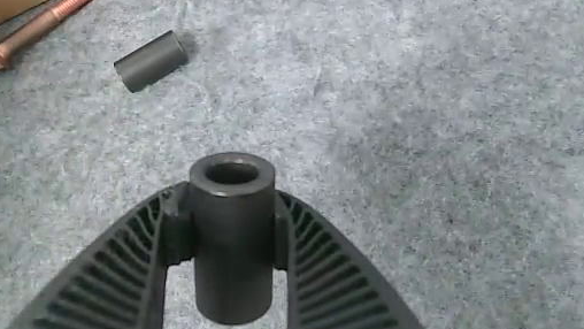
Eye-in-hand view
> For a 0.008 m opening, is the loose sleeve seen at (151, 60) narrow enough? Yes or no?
no
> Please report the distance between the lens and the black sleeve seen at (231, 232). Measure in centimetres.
about 11.9 cm
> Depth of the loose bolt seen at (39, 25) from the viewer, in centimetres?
about 28.8 cm
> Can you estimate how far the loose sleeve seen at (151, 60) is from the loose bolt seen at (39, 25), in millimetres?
about 78 mm
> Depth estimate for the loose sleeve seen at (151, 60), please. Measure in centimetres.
about 25.7 cm
